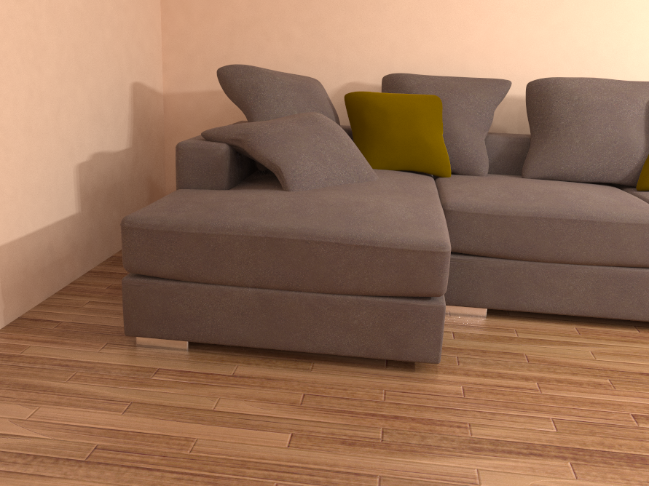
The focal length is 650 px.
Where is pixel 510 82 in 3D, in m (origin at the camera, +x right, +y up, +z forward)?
(1.10, 0.95, 3.84)

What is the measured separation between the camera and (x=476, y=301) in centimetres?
305

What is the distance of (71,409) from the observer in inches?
84.2

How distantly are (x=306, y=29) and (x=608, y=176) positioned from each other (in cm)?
207

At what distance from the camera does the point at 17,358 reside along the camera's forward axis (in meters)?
2.48

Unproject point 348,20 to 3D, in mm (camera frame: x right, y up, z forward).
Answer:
(154, 1428, 4161)

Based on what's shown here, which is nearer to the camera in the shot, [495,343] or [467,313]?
[495,343]

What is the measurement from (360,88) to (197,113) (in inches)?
44.5

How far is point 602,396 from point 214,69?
315 cm

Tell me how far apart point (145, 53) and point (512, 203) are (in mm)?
2500

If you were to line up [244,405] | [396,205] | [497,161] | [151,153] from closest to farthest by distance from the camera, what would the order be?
[244,405]
[396,205]
[497,161]
[151,153]

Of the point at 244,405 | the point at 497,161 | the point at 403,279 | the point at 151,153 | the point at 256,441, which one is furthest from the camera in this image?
the point at 151,153

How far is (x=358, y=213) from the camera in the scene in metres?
2.55

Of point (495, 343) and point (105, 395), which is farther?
point (495, 343)

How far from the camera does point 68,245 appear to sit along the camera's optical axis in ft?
10.7

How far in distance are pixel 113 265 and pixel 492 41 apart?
2.69 metres

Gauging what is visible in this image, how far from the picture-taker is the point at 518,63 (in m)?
4.11

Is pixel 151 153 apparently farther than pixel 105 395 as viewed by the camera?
Yes

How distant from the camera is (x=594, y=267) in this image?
2943mm

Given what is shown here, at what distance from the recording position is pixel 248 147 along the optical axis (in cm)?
296

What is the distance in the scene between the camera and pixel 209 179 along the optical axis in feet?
9.99

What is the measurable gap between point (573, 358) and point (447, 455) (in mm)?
983

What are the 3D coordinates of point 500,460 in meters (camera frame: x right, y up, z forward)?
(0.53, -0.66, 1.97)
